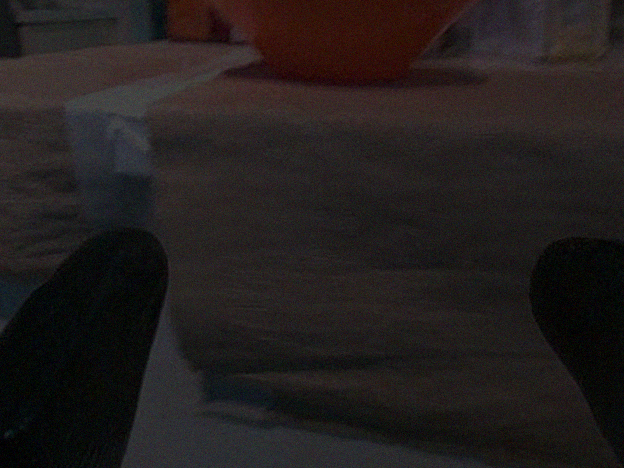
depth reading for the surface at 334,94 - 318 millimeters.
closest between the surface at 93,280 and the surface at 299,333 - The surface at 93,280.
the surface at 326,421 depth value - 346 millimeters.
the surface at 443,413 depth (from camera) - 315 millimeters.
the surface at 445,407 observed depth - 313 millimeters.
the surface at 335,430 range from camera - 349 millimeters.
